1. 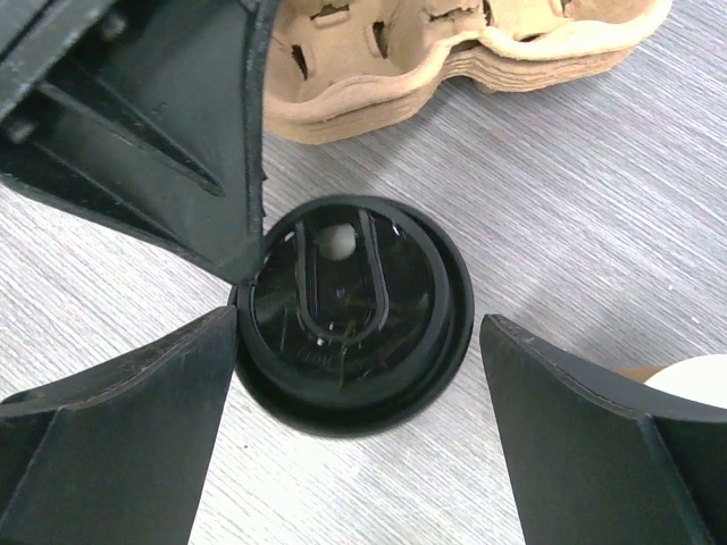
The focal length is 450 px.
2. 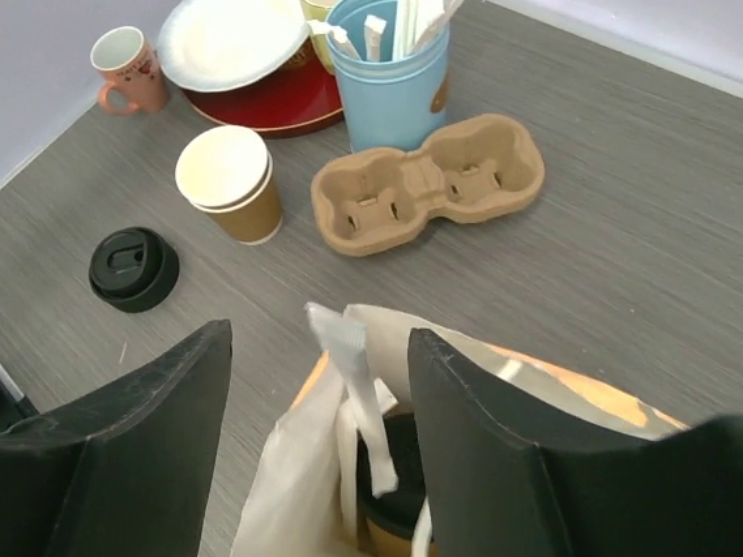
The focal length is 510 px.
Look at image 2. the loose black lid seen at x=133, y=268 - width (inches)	3.5
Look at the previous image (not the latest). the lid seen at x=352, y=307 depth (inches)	5.8
